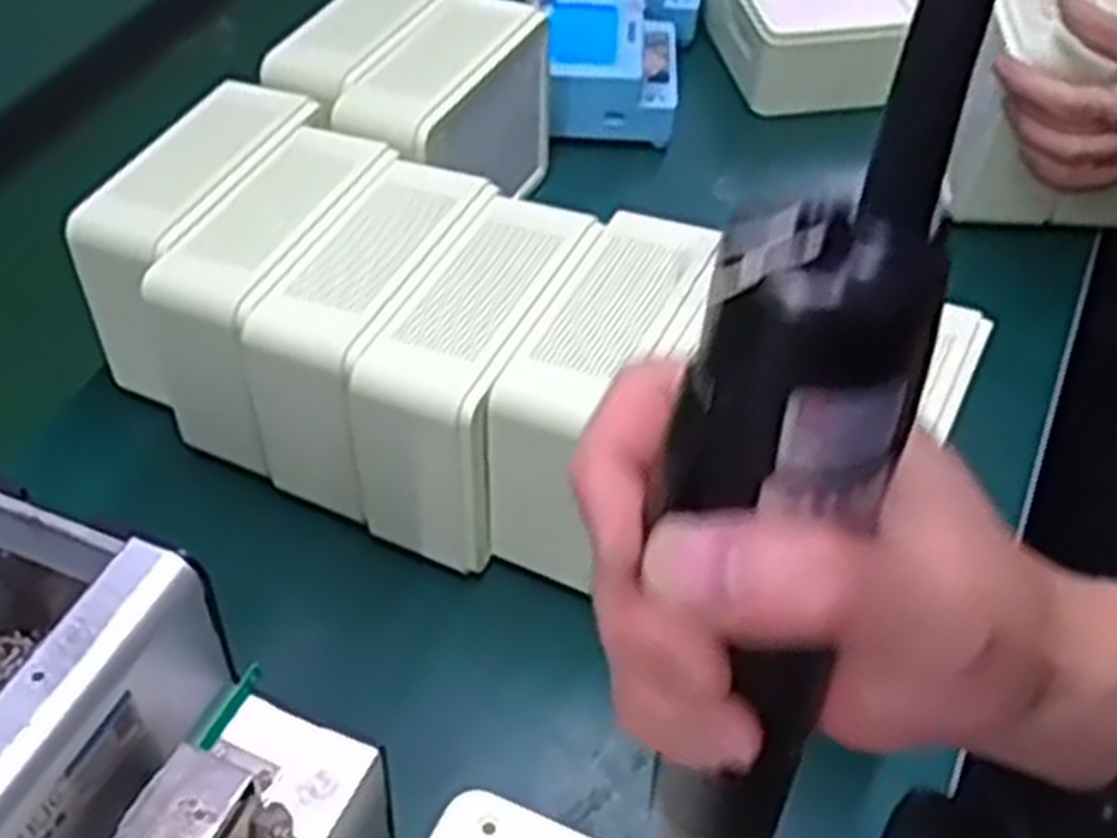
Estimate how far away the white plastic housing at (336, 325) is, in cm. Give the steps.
Edges: (410, 162), (277, 488)
Physical size ≈ 16.1 cm
Size in the image = √((410 − 277)² + (488 − 162)²) = 352 px
Focal length ≈ 1210 px
Distance = focal length × physical size / size in the image = 1210 × 16.1 / 352 = 55.3 cm
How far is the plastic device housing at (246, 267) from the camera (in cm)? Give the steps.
Edges: (319, 129), (190, 446)
Physical size ≈ 16.0 cm
Size in the image = √((319 − 190)² + (446 − 129)²) = 342 px
Distance = focal length × physical size / size in the image = 1210 × 16.0 / 342 = 56.6 cm
